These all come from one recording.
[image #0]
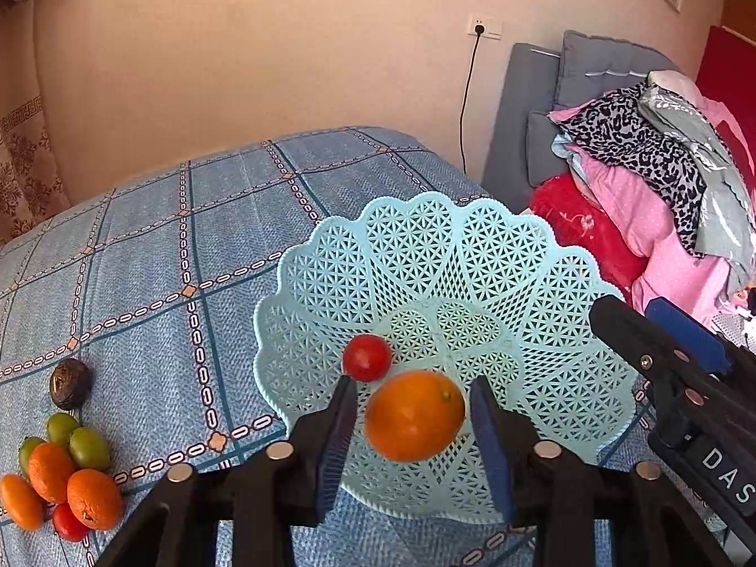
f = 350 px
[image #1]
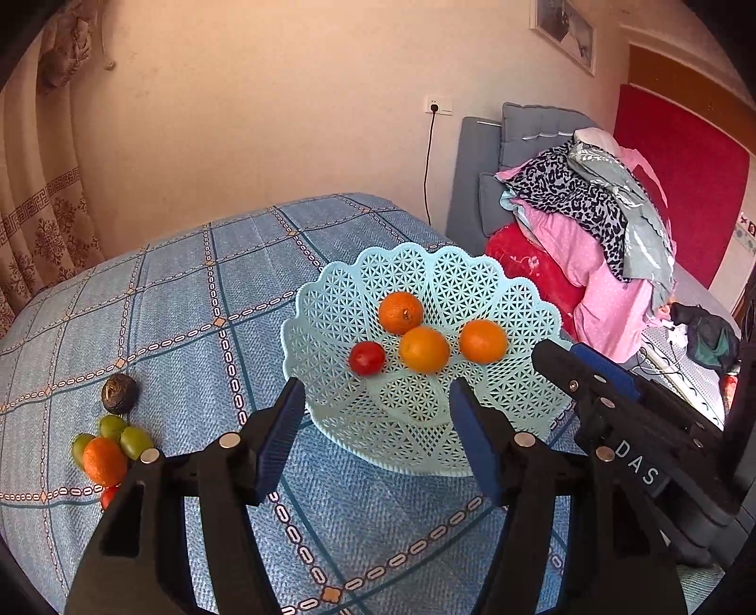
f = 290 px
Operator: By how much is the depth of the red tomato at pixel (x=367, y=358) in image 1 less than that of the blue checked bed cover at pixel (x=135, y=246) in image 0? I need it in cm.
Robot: 4.2 cm
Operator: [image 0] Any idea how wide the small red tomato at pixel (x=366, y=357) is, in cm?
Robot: about 2.9 cm
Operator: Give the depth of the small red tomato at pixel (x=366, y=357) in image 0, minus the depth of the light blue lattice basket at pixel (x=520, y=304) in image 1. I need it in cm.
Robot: -4.8 cm
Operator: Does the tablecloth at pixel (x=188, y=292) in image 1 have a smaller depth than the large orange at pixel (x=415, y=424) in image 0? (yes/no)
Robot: no
